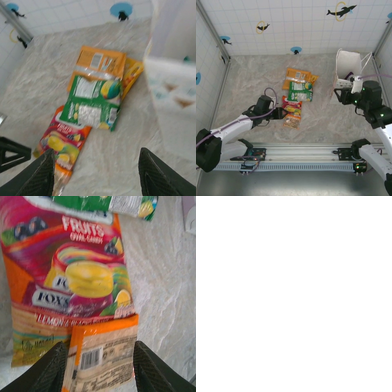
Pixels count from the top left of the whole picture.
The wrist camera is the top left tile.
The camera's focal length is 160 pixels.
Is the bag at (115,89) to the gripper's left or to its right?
right

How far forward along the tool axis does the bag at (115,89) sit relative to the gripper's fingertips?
approx. 28.9 cm

